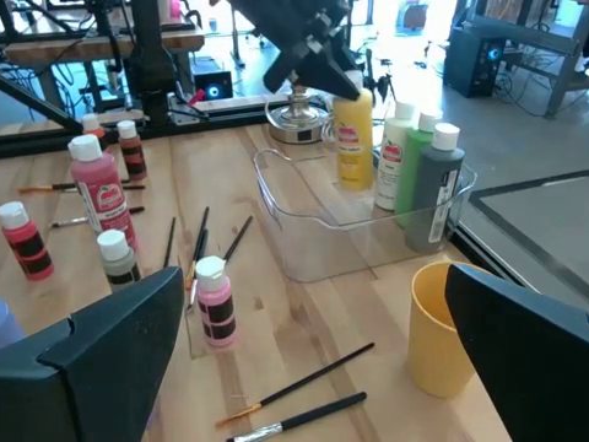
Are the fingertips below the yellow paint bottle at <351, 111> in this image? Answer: yes
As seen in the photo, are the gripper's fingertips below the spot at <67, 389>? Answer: no
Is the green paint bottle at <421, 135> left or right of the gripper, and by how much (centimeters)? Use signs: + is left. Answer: -15
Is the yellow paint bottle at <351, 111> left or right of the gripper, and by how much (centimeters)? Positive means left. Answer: -7
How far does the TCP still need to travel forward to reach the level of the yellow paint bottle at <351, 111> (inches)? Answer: 17
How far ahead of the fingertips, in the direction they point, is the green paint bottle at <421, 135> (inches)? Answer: 16
